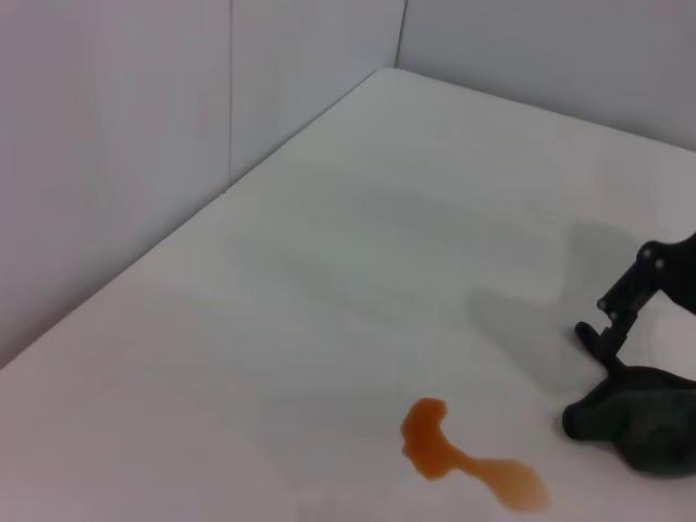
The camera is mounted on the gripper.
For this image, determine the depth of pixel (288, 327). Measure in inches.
18.9 in
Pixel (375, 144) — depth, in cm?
71.2 cm
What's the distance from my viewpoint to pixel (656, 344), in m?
0.511 m
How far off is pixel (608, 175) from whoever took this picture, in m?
0.714 m
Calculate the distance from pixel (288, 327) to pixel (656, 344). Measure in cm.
28.1 cm
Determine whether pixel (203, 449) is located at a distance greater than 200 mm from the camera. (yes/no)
yes
